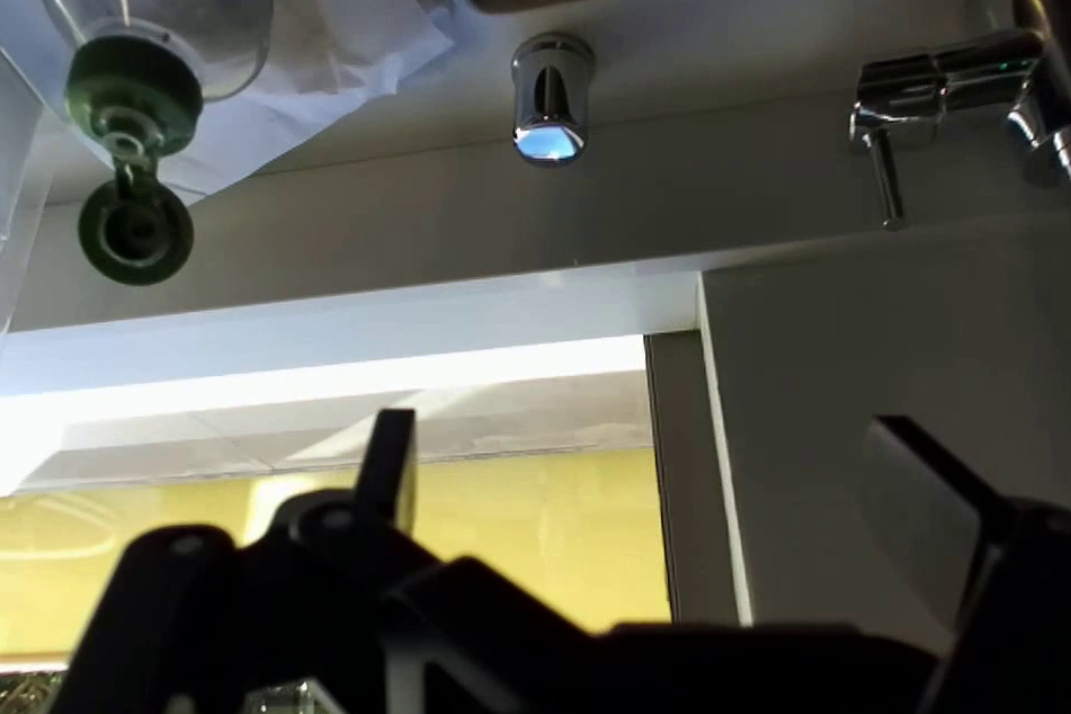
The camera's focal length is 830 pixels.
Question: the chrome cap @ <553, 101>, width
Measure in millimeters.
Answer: around 40 mm

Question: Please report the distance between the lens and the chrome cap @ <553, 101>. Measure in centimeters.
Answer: around 43.9 cm

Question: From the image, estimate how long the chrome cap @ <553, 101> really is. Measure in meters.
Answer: around 0.071 m

